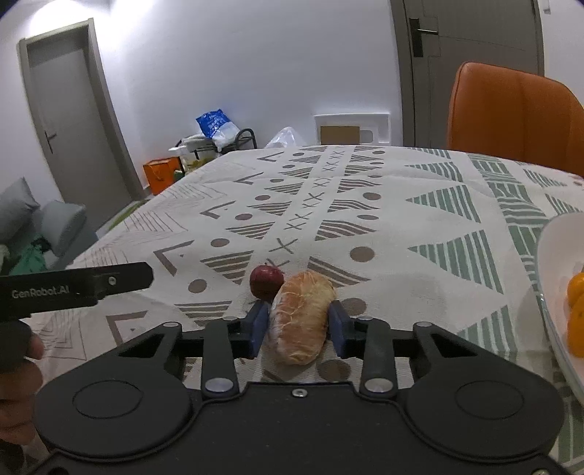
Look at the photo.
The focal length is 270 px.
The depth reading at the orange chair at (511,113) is 44.8 centimeters.
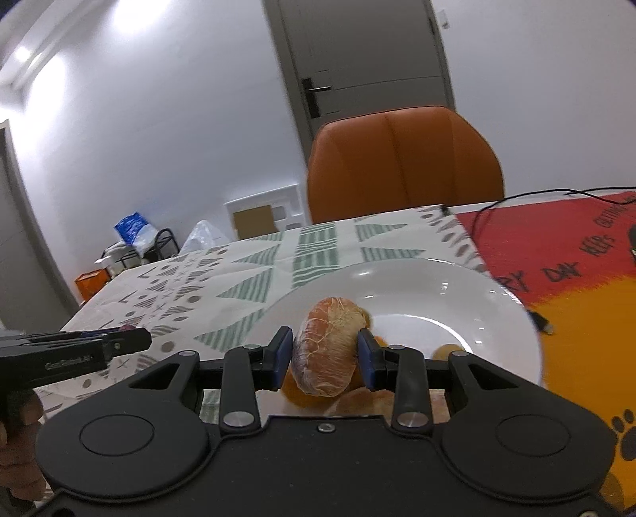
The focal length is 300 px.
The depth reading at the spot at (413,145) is 67.4 centimeters.
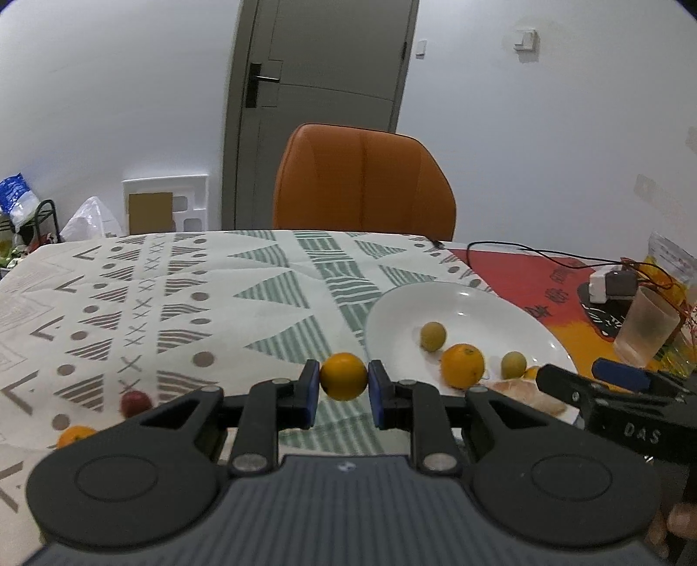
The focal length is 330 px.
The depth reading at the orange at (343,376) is 13.5 centimeters.
